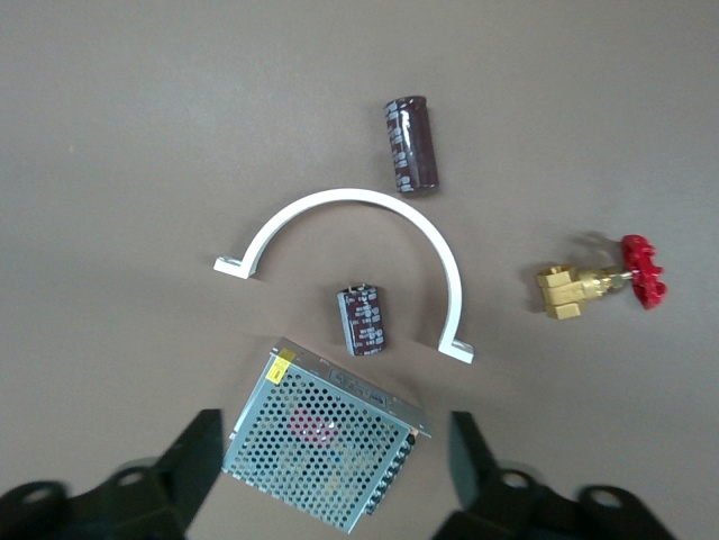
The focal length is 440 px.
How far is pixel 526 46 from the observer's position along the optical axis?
305mm

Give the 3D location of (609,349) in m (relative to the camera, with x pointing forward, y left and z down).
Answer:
(0.331, -0.189, 0.057)

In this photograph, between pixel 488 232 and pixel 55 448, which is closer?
pixel 488 232

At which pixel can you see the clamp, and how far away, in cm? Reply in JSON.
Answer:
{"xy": [345, 196], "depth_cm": 30.4}

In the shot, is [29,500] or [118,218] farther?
[118,218]

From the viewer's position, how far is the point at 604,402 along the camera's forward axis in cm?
33.7

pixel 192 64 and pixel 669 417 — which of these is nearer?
pixel 192 64

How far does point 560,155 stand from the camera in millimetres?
314

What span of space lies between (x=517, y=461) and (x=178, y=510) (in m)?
0.300

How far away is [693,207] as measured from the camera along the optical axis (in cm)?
31.5

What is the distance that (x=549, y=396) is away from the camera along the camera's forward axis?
0.338m

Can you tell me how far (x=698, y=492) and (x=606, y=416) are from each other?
98 mm

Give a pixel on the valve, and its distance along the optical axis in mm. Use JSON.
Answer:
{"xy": [603, 284], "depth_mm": 300}

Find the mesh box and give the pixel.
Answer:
(325, 451)

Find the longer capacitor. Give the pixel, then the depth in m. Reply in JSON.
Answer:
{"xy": [412, 143], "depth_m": 0.292}

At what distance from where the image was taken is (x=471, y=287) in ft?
1.080

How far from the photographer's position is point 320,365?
330 millimetres

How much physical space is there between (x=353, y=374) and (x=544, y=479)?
0.579 feet

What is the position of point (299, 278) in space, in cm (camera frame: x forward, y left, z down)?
(33.4, 4.9, 0.3)

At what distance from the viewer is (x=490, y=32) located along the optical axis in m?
0.305

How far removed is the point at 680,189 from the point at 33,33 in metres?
0.484
